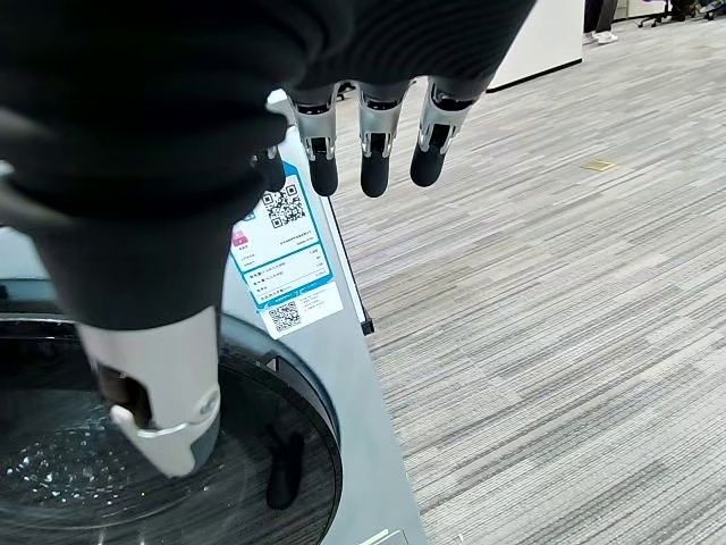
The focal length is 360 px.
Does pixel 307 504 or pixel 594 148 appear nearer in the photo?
pixel 307 504

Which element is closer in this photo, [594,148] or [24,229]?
[24,229]

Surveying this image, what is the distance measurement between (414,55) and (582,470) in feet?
2.52

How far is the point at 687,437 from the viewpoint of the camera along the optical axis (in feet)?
2.02

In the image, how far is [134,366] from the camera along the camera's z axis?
0.07 metres

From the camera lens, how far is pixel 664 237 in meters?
1.08

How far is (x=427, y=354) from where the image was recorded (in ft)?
3.09

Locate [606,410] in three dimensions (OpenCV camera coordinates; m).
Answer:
(0.511, 0.238, 0.700)

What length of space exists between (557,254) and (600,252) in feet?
0.38

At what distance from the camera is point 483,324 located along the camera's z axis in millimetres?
982

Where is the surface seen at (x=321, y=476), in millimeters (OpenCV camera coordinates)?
(-22, 172, 329)

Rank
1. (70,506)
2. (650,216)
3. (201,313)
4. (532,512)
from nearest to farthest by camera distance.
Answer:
(201,313)
(70,506)
(532,512)
(650,216)

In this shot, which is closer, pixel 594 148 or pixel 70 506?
pixel 70 506

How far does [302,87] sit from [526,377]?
2.854ft

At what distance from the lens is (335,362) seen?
0.33 meters

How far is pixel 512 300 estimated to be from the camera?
103.2 cm

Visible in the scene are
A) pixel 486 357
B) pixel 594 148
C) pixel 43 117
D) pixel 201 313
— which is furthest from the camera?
pixel 594 148

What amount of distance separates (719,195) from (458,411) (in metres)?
1.25

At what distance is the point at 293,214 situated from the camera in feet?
0.84

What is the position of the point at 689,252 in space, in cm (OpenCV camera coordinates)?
(96.8, -10.3, 100.0)

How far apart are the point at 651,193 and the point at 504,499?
1.32m

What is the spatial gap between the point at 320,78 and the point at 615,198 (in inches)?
66.05

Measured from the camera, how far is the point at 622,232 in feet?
3.83
